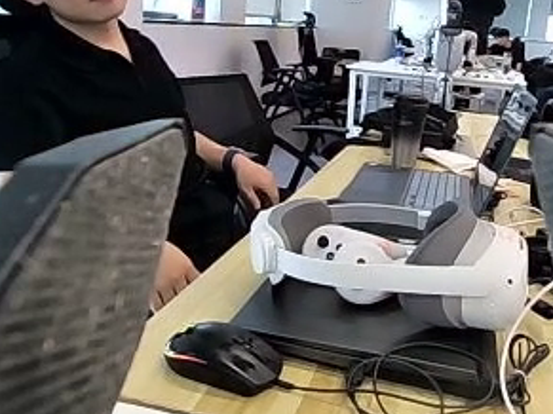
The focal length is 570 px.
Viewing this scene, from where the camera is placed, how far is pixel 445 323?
58.4 cm

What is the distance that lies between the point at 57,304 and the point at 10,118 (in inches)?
39.72

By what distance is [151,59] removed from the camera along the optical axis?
1145mm

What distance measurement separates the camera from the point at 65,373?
73mm

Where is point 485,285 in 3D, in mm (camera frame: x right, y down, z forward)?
(203, 77, 553)

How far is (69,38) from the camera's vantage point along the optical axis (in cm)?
103.5

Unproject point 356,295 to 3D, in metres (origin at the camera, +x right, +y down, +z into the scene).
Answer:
(0.088, 0.095, 0.642)

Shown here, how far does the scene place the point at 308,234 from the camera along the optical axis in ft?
2.419

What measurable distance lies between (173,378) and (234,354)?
0.062 meters

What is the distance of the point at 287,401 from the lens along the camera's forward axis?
546 mm

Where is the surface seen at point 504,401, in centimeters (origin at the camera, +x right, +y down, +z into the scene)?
(21.0, 17.8, 53.6)

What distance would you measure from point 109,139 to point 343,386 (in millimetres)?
517

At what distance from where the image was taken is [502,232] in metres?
0.615

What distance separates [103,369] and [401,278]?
52.2 cm

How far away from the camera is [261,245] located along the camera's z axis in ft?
2.220

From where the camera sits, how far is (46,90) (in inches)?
39.21
